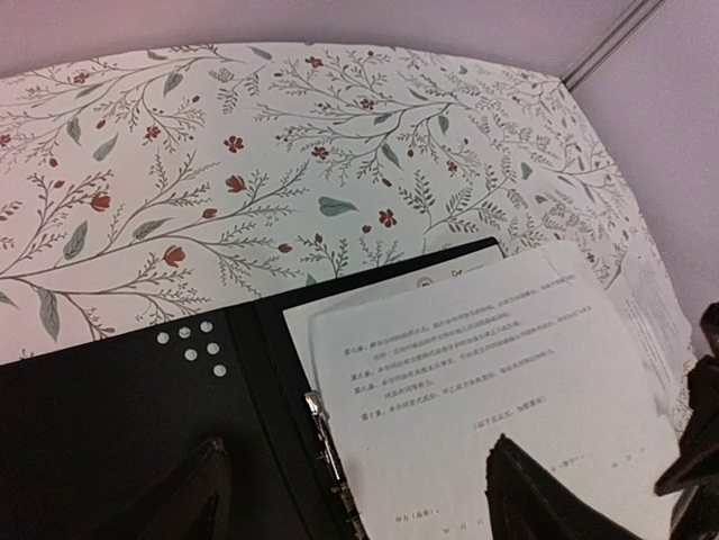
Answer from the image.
Q: Along the gripper's forward direction, how far do the fingertips have left to the black folder near (103, 416) in inches?
A: Roughly 2.7 in.
Q: Is it a move to the right to line the TCP up with the black folder near (103, 416)? Return a boolean.
A: false
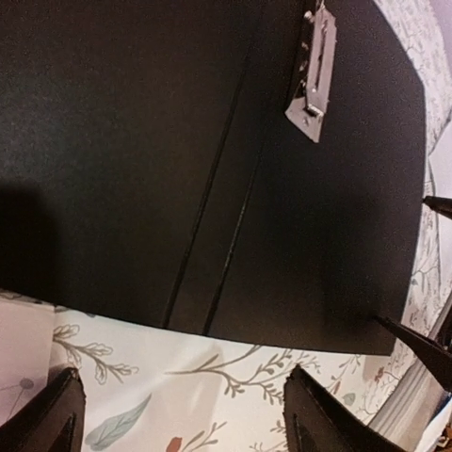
Q: Along the gripper's forward direction, how far do the fingertips have left to the metal clip near (311, 80) in inches?
A: Roughly 3.9 in.
Q: Is it a move to the right to line the TCP up with the metal clip near (311, 80)? Return a boolean.
A: true
